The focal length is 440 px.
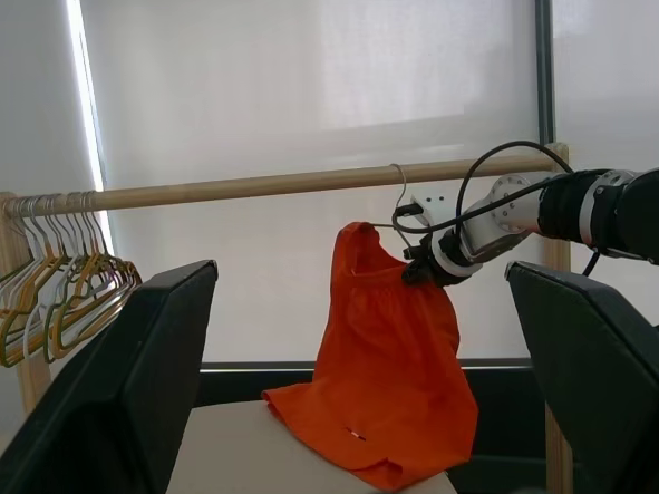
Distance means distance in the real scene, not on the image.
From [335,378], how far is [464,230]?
34.3 cm

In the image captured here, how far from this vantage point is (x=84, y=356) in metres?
0.065

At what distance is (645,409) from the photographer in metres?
0.065

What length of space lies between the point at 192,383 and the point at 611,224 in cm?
33.4

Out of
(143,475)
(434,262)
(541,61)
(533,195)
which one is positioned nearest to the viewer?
(143,475)

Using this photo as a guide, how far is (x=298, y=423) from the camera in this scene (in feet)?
1.940

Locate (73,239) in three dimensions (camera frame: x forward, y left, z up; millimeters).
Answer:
(684, 402, 13)

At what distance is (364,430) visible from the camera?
0.566m

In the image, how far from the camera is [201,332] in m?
0.095

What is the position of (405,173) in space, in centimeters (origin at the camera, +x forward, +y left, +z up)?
(63.4, -10.7, 10.5)

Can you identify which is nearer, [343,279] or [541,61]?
[343,279]

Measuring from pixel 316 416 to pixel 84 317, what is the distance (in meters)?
0.371

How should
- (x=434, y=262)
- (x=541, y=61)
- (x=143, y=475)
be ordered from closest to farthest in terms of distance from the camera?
(x=143, y=475) → (x=434, y=262) → (x=541, y=61)

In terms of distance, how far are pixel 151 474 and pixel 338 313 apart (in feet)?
2.153

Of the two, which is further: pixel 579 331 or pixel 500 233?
pixel 500 233

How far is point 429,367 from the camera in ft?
2.019

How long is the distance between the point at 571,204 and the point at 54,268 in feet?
2.301

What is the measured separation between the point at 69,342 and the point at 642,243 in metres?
0.655

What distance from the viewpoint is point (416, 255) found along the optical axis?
56.3cm

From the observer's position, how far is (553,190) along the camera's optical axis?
0.377 m

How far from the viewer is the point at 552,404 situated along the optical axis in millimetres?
89

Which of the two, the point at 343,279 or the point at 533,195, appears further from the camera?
the point at 343,279

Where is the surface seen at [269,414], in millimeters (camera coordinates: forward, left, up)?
(634, 87, -241)
